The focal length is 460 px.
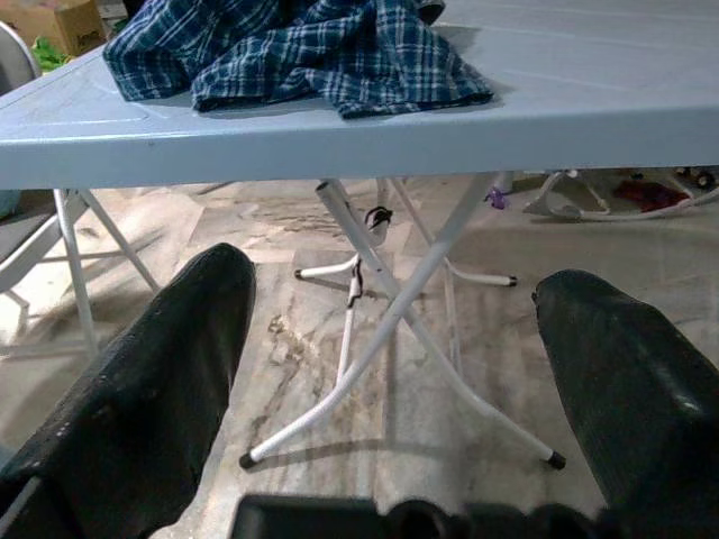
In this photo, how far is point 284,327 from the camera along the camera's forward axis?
1.17 m

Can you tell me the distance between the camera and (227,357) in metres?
0.09

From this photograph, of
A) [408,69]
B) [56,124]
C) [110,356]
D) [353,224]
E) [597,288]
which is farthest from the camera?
[353,224]

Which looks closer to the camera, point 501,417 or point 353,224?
point 353,224

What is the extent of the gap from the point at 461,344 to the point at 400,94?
2.723ft

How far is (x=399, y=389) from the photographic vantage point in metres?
1.00

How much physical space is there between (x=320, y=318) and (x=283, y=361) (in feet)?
0.50

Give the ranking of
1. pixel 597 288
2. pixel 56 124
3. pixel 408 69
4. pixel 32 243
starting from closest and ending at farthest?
pixel 597 288, pixel 408 69, pixel 56 124, pixel 32 243

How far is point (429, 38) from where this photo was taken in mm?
308

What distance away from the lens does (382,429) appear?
93.5 centimetres

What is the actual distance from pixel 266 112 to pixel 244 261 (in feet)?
0.91

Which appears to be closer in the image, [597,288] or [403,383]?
[597,288]

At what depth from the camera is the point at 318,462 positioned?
89.8 cm

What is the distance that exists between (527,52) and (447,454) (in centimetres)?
73.1

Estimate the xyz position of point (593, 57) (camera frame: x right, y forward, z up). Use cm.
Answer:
(19.4, 37.9, 17.2)

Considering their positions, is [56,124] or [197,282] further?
[56,124]

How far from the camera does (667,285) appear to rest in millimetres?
1161

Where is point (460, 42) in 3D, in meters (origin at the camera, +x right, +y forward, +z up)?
(0.095, 0.437, 0.214)

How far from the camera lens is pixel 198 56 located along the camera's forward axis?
1.199 ft

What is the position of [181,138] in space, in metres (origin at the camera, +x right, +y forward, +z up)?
(-0.133, 0.341, 0.094)

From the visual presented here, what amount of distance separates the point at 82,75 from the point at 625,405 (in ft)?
1.87

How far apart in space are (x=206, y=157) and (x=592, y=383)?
32.6cm

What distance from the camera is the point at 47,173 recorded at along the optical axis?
0.38 meters
